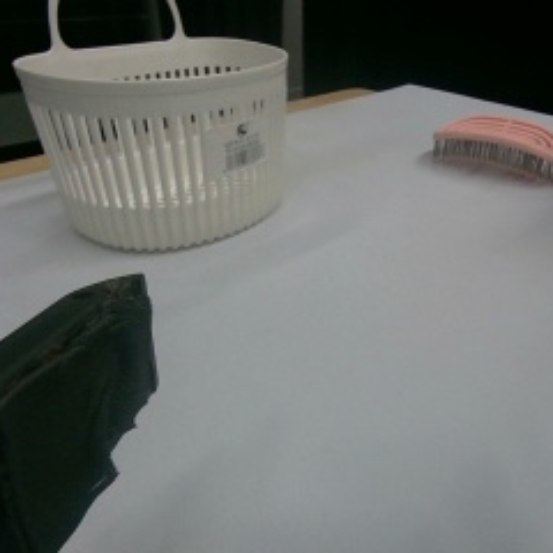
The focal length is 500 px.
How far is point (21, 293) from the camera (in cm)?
26.5
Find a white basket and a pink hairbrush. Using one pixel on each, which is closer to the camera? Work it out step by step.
White basket: at (157, 114), depth ≈ 25.6 cm
Pink hairbrush: at (505, 144), depth ≈ 43.0 cm
Compare the depths: 25.6 < 43.0
Closer: white basket
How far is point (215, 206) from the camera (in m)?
0.302
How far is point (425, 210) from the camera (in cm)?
37.6
